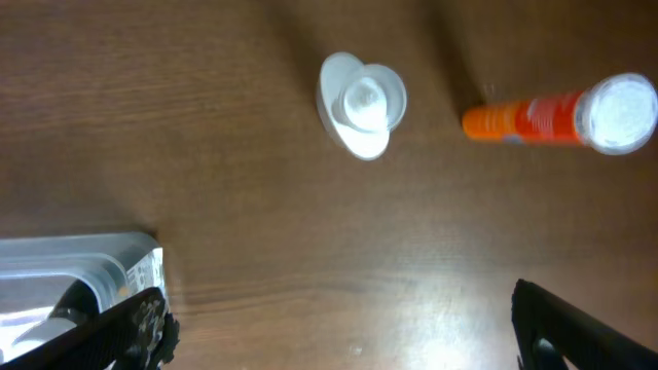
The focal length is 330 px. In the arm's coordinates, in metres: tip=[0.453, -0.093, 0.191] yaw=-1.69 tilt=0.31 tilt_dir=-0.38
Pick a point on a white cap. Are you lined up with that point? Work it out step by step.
White cap: at (620, 112)
Spot straight below the gripper: (308, 195)
Error right in the image ≈ 0.144 m
Error up in the image ≈ 0.061 m
Image right, in the arm's axes = (cos(yaw), sin(yaw)) = (cos(-1.69), sin(-1.69)) = (-0.119, -0.993)
Image up, in the arm's axes = (-sin(yaw), cos(yaw)) = (0.993, -0.119)
Move = error right · image right + error up · image up = 0.144 · (-0.119, -0.993) + 0.061 · (0.993, -0.119) = (0.043, -0.150) m
New position = tip + move = (0.453, -0.093) + (0.043, -0.150) = (0.496, -0.243) m
Distance to move = √(0.043² + (-0.150)²) = 0.156 m
Lined up (within 0.02 m)? 0.156 ≥ 0.02, so no
